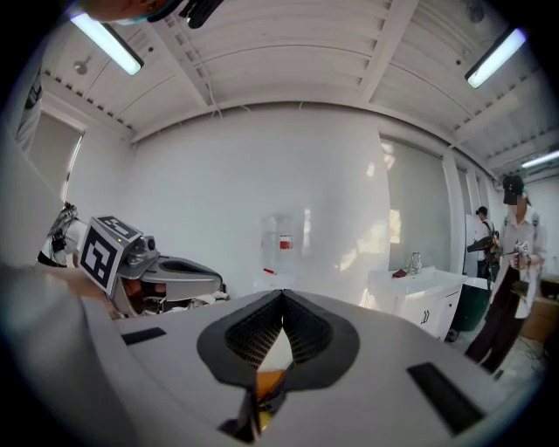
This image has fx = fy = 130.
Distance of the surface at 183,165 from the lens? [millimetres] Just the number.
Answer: 1320
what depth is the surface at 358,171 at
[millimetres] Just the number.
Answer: 1184
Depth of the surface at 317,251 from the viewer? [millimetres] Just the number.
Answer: 1147
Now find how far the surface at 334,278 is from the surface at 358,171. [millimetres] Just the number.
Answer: 1085
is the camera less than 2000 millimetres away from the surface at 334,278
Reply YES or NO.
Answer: YES.
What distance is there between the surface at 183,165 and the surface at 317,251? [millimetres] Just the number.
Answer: 1808
